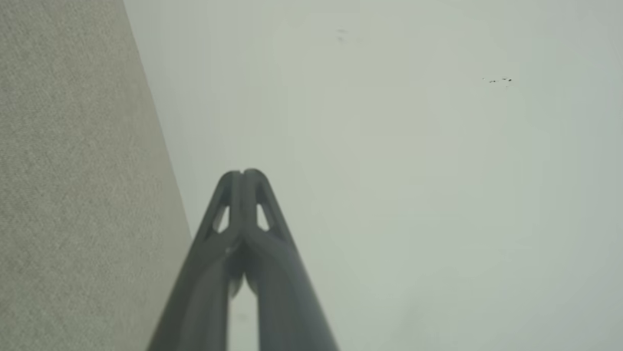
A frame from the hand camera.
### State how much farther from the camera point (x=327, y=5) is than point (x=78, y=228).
31 cm

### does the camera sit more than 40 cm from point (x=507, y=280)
yes

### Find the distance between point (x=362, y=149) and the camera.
71 cm

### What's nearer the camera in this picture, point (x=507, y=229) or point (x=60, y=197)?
point (x=60, y=197)

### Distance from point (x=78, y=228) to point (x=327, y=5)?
46 cm

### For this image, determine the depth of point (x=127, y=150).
31 cm

